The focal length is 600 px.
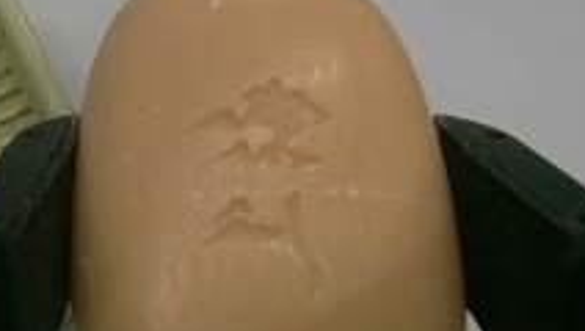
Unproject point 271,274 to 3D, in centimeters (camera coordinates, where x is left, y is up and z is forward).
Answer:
(0.3, -1.3, 7.3)

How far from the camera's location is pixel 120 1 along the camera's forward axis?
23.4 centimetres

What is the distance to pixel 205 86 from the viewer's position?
81 millimetres

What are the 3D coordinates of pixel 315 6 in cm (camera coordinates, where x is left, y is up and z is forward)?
(-0.3, 2.4, 9.0)

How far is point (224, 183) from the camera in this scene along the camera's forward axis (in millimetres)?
77

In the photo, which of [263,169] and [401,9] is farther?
[401,9]

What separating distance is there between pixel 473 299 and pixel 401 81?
0.106 ft

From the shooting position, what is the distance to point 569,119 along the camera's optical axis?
0.798 ft

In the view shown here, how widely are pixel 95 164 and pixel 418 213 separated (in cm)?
4.4

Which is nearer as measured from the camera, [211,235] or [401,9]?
[211,235]

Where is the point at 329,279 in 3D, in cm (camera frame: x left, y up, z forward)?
(-0.4, -1.4, 7.5)

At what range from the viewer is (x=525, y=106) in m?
0.243

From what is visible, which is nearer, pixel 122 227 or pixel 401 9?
pixel 122 227

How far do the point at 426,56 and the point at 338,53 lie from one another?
0.553 ft

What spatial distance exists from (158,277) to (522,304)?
0.045 meters

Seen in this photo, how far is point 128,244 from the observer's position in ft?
0.246

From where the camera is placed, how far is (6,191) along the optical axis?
71 mm

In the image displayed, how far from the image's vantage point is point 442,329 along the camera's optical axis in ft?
0.269

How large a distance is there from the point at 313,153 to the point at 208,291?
0.073 ft

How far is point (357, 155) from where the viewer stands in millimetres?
82

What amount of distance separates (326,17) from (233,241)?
0.037m
